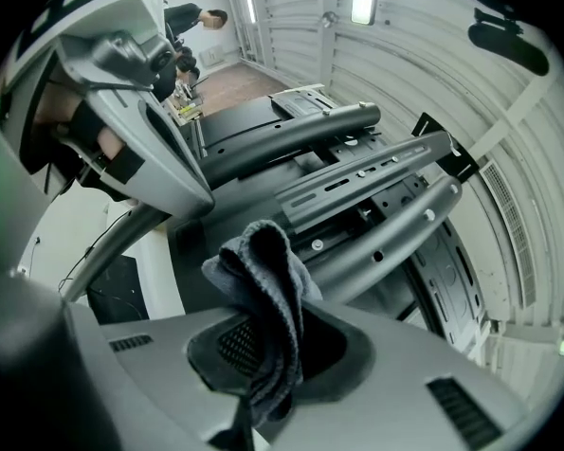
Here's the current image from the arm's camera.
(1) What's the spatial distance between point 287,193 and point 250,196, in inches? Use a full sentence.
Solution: Taking depth into account, point 287,193 and point 250,196 are 3.6 inches apart.
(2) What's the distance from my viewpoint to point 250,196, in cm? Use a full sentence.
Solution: Measured from the camera, point 250,196 is 26.3 centimeters away.
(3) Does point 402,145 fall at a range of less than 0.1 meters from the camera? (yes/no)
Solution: No
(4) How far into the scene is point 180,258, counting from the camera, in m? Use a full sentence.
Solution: Along the camera's viewing axis, point 180,258 is 0.222 meters out.
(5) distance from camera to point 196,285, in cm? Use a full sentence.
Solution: Point 196,285 is at a depth of 20.5 centimeters.
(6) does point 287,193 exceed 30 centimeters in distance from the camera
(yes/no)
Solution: No
